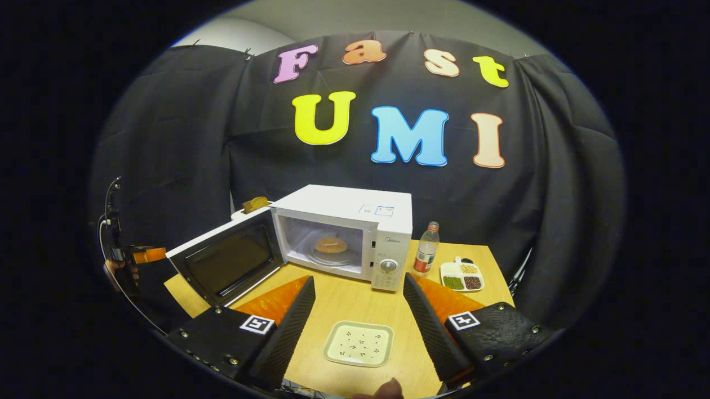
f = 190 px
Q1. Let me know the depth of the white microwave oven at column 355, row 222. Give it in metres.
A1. 0.443

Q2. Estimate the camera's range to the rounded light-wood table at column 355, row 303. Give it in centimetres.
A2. 41.8

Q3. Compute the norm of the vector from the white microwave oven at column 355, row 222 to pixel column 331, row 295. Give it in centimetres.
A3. 25.6

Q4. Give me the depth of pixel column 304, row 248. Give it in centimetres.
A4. 60.1

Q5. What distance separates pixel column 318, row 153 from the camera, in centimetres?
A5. 80.1

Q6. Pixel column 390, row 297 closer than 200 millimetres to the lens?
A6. no

